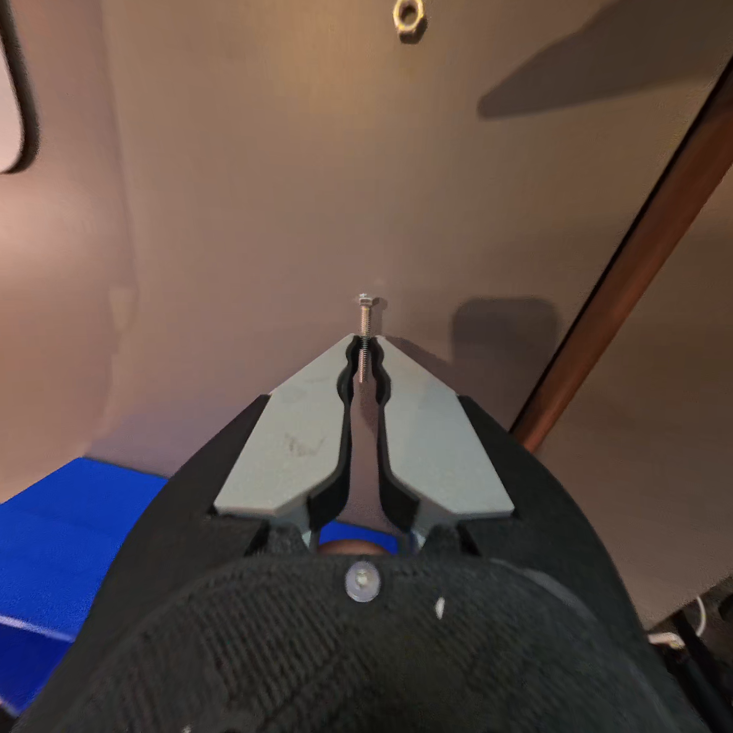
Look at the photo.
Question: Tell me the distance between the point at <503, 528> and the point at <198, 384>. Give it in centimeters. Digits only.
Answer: 19.4

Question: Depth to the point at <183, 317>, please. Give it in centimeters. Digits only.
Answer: 17.7

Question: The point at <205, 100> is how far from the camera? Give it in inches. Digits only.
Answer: 5.0

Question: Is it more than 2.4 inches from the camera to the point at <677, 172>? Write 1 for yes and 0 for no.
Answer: 1

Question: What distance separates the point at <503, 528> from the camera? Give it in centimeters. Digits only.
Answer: 6.1

